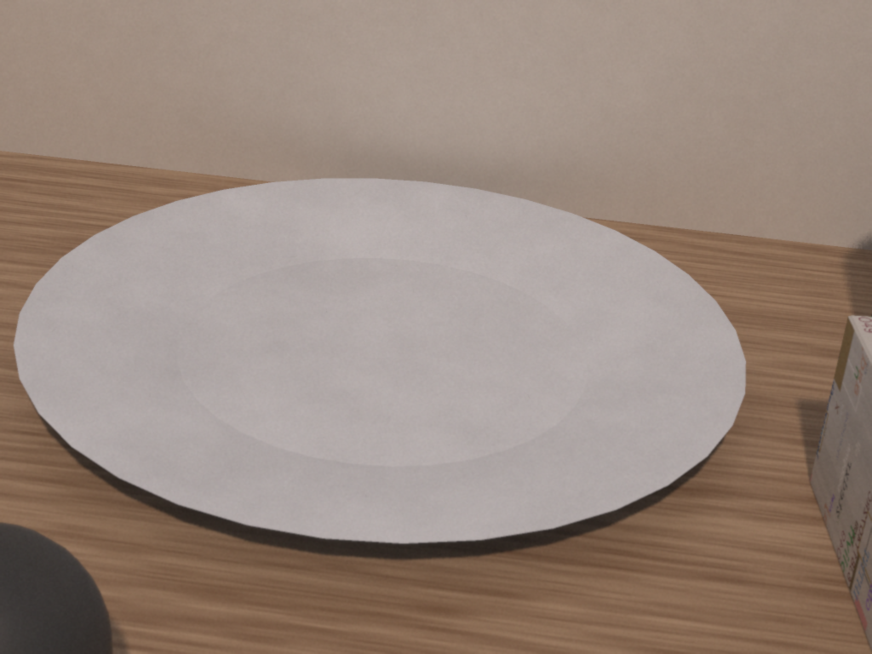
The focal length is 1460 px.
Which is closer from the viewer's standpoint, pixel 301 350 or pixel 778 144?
pixel 301 350

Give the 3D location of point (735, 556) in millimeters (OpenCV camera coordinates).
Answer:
(90, 69, 439)

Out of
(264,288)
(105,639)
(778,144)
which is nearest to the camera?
(105,639)

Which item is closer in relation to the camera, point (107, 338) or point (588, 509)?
point (588, 509)

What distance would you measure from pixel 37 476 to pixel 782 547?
0.23 meters

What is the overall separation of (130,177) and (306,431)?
224mm

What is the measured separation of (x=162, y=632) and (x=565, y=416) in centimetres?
16.3

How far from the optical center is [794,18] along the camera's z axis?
1.946 feet

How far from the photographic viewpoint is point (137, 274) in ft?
1.80

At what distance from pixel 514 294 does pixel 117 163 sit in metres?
0.21

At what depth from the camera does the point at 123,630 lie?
0.39 m

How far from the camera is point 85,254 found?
0.55m

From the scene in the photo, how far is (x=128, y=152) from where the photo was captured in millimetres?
661

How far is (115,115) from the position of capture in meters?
0.65

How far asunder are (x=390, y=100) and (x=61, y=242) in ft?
0.50

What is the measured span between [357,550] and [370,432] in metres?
0.06

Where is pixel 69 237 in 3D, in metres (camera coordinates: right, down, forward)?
(-0.150, -0.037, 0.597)

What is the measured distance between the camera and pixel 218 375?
0.50 meters

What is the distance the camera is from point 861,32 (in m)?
0.59

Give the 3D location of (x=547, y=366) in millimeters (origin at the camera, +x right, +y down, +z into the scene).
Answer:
(40, 14, 523)

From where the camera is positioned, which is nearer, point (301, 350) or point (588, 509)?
point (588, 509)

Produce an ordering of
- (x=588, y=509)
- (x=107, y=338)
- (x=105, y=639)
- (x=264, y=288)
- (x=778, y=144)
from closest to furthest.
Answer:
1. (x=105, y=639)
2. (x=588, y=509)
3. (x=107, y=338)
4. (x=264, y=288)
5. (x=778, y=144)

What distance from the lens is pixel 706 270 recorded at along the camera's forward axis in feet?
2.00
